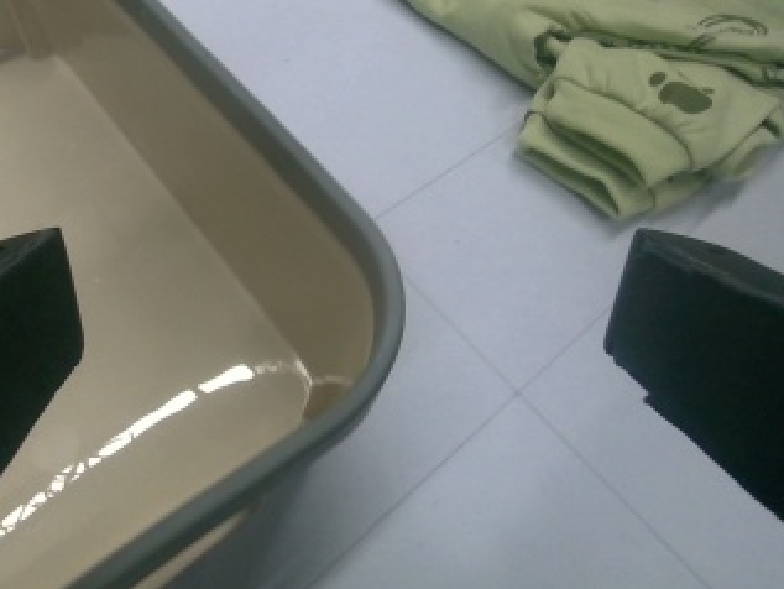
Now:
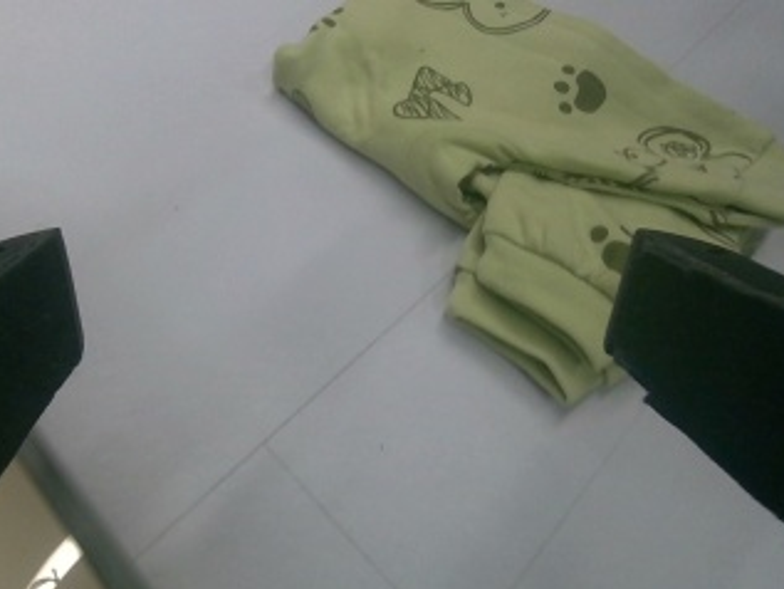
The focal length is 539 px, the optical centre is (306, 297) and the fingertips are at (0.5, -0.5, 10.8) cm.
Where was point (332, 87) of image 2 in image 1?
out of view
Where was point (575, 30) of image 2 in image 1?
out of view
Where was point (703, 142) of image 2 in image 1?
[761, 27]
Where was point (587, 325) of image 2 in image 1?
[643, 149]
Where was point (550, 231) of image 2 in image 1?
[613, 76]
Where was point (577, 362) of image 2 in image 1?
[632, 186]
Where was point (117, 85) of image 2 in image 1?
out of view
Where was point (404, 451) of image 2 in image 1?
[476, 246]
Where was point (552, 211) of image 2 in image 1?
[616, 62]
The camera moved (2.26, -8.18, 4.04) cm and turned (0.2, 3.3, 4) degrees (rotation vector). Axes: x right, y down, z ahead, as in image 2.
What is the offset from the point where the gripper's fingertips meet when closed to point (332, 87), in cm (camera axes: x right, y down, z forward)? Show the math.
Match in image 1: out of view, so can't triangulate
Depth ≈ 25.6 cm
Right of the camera = (x - centre x) · depth / focal length = (332 - 306) · 25.6 / 539 = 1.2 cm
Down from the camera = (y - centre y) · depth / focal length = (87 - 297) · 25.6 / 539 = -10.0 cm
Offset = (right, down, depth) - fingertips = (1.2, -10.0, 25.6) - (0.5, -0.5, 10.8) = (0.7, -9.5, 14.8) cm
Between the fingers? no
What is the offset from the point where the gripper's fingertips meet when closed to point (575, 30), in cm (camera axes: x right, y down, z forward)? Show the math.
Match in image 1: out of view, so can't triangulate
Depth ≈ 27.0 cm
Right of the camera ≈ 13.6 cm
Down from the camera ≈ -13.5 cm
Offset = (right, down, depth) - fingertips = (13.6, -13.5, 27.0) - (0.5, -0.5, 10.8) = (13.1, -13.0, 16.2) cm
Between the fingers? no
